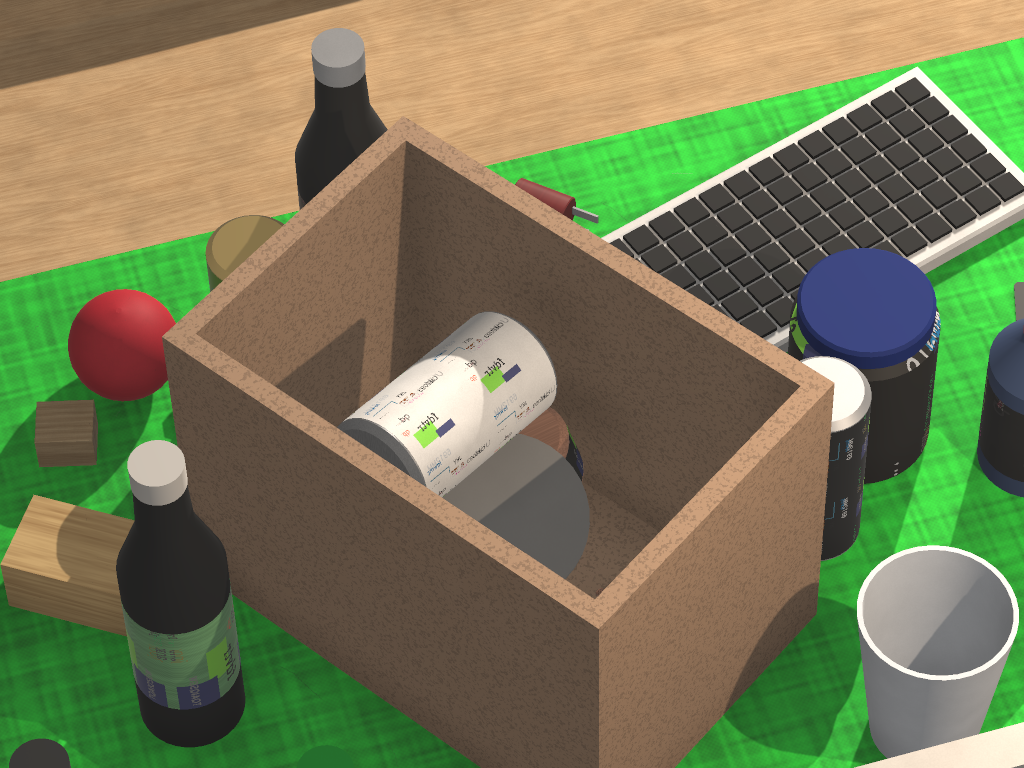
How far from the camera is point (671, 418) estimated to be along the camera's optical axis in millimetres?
2208

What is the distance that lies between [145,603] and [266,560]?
4.88 inches

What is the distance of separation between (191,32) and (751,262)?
1.453 meters

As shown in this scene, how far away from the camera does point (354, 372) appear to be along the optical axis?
7.551 feet

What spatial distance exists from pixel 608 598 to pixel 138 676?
314 millimetres

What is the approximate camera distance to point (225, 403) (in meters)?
2.123

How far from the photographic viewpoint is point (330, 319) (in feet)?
7.354

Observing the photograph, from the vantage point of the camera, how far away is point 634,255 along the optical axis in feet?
7.920

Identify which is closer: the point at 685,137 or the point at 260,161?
the point at 685,137

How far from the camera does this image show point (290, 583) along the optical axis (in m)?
2.221

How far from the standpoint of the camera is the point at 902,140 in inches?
97.07

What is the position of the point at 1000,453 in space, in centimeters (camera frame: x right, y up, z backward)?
(28.4, -4.0, -229.7)

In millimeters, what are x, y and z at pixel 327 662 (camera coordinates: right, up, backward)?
(-105, -159, -2256)

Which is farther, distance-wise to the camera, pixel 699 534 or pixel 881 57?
pixel 881 57

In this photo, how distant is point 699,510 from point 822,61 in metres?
1.730

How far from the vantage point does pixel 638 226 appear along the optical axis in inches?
95.58

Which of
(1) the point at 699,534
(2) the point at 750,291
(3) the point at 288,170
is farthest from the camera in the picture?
(3) the point at 288,170
